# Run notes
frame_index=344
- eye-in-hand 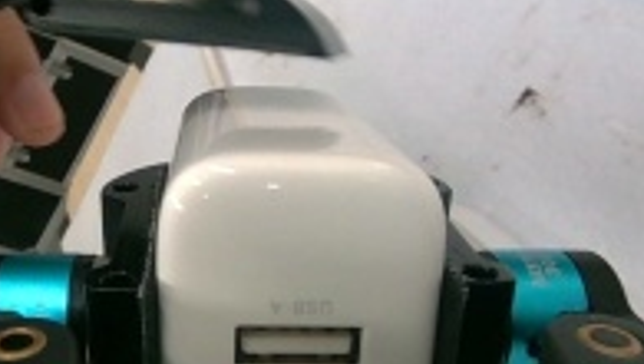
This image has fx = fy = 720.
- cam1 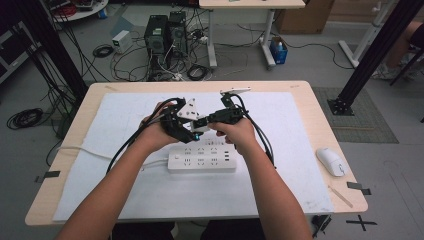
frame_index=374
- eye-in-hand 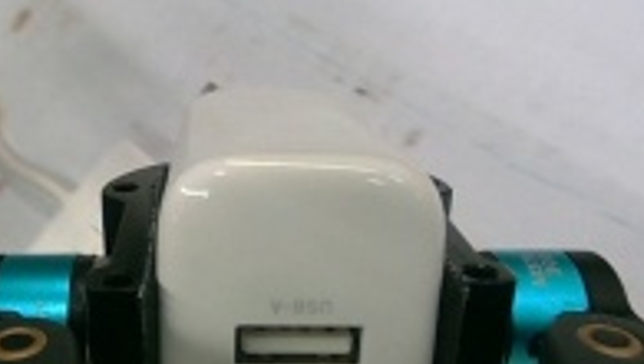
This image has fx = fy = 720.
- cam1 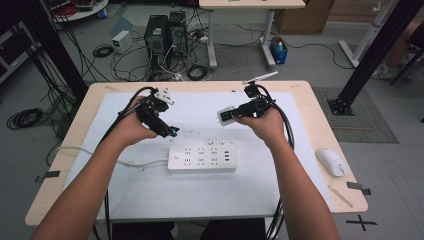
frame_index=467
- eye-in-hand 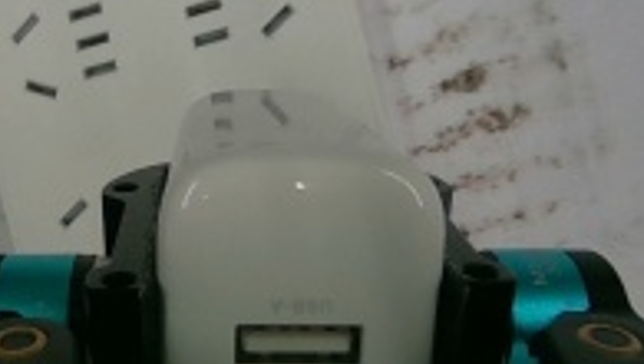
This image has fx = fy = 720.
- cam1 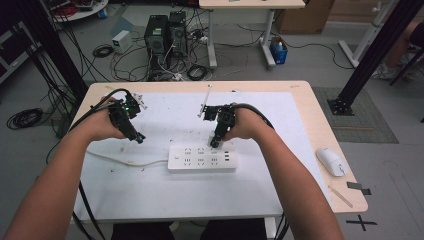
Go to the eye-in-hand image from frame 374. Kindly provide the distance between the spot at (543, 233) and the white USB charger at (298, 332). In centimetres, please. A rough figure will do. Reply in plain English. In the real scene, the spot at (543, 233) and the white USB charger at (298, 332) are separated by 18 centimeters, point to point.
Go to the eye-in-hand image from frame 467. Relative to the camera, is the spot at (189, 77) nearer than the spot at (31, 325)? no
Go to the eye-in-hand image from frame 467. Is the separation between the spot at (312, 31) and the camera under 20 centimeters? yes
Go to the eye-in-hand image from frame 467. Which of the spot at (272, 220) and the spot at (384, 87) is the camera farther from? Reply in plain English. Between the spot at (272, 220) and the spot at (384, 87), the greater distance from the camera belongs to the spot at (384, 87).
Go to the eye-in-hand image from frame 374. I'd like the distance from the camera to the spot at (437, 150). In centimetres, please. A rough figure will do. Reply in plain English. The distance between the lens and the spot at (437, 150) is 27 centimeters.
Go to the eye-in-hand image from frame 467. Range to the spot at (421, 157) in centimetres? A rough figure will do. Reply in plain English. As far as I can tell, the spot at (421, 157) is 18 centimeters from the camera.
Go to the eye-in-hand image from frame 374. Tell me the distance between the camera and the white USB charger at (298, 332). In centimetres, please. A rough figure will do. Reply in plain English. From the lens, the white USB charger at (298, 332) is about 8 centimeters away.
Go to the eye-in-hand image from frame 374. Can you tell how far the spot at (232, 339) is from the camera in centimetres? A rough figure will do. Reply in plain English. The estimated depth of the spot at (232, 339) from the camera is 8 centimeters.
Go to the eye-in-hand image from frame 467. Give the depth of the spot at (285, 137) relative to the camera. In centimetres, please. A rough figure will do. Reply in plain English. The spot at (285, 137) appears at a camera distance of 8 centimeters.
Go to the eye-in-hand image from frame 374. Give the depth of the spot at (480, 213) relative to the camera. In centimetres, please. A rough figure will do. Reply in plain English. Seen from the camera, the spot at (480, 213) lies at a depth of 26 centimeters.
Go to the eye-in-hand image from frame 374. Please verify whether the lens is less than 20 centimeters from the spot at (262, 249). yes
